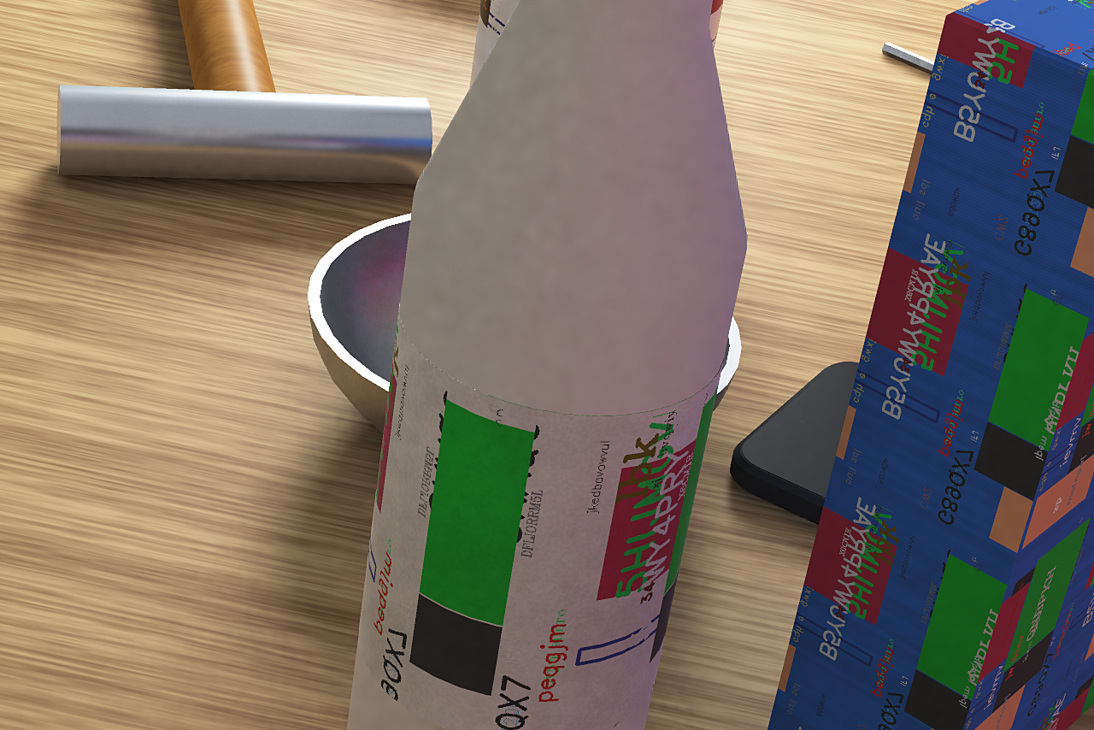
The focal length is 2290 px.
distance from the spot at pixel (x=458, y=634) to the hammer at pixel (x=238, y=119) is roughly 29.3 centimeters
Along the camera's viewing axis, the hammer at pixel (x=238, y=119) is 67.7 centimeters out.
Depth comparison of the spot at pixel (x=458, y=634) and the spot at pixel (x=232, y=704): the farther is the spot at pixel (x=232, y=704).
Taking depth into account, the spot at pixel (x=444, y=117) and the spot at pixel (x=467, y=681) are 35.5 centimeters apart.
The spot at pixel (x=950, y=126) is at a depth of 41.2 centimeters.
Of the two, the spot at pixel (x=444, y=117) and the spot at pixel (x=865, y=419), the one nearest the camera is the spot at pixel (x=865, y=419).
The distance separating the spot at pixel (x=865, y=419) and the spot at pixel (x=232, y=704) is roughly 15.1 centimeters.
The distance from the camera to the spot at pixel (x=485, y=158) comes out to 38.4 centimeters.
